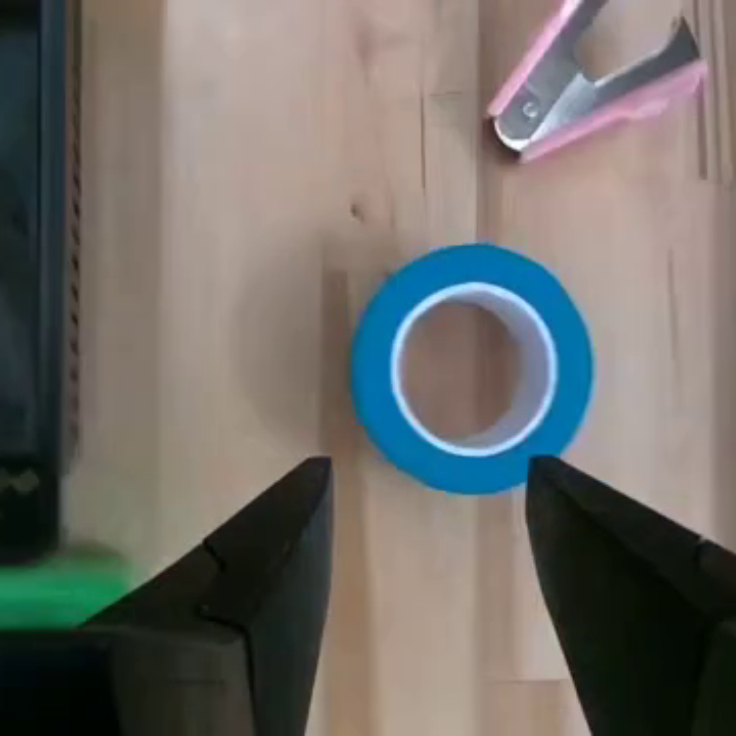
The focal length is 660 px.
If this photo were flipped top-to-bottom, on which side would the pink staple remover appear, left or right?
right
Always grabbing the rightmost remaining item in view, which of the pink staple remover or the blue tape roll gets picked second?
the blue tape roll
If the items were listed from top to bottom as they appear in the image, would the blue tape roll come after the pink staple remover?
yes
